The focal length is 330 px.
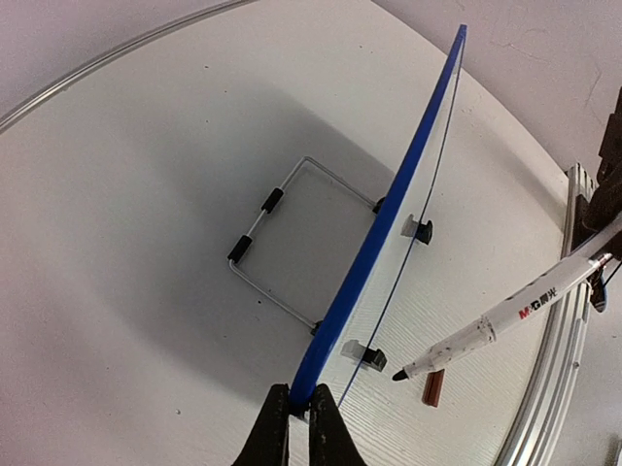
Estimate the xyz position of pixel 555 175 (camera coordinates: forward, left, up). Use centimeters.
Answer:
(55.9, -53.9, 11.1)

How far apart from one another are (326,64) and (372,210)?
250 millimetres

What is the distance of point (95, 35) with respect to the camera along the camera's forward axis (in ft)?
1.118

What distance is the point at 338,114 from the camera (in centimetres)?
42.1

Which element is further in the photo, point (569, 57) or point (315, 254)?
point (569, 57)

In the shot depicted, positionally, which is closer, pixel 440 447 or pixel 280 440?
pixel 280 440

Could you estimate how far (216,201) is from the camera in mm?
323

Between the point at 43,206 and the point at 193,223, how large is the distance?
166 mm

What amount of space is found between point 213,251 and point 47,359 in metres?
0.190

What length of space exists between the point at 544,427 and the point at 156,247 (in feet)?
1.733

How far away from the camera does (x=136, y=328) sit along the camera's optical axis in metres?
0.253

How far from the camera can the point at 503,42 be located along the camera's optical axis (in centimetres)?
52.5

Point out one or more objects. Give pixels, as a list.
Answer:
- wire stand (239, 249)

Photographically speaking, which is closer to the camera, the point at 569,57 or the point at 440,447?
the point at 440,447

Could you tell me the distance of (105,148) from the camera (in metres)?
0.311

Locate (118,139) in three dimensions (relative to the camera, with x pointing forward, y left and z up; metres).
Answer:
(0.319, 0.204, 0.097)

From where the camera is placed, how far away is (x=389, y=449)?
0.870ft

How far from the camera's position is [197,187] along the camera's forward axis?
1.061ft
